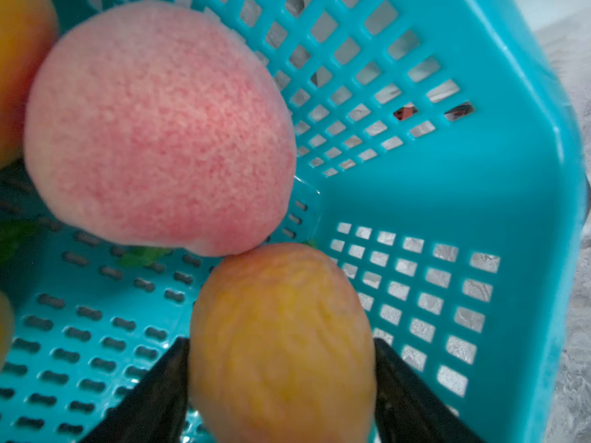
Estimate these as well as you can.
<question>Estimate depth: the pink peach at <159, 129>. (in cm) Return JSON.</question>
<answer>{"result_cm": 5.5}</answer>
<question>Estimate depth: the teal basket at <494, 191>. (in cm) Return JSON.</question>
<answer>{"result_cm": 10.1}</answer>
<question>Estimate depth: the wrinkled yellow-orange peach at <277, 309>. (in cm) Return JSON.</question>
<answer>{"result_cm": 7.5}</answer>
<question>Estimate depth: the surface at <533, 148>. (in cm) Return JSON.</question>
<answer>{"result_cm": 8.9}</answer>
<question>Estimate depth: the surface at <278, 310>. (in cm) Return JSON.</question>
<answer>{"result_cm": 7.6}</answer>
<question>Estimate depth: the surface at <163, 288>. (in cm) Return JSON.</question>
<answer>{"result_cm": 12.2}</answer>
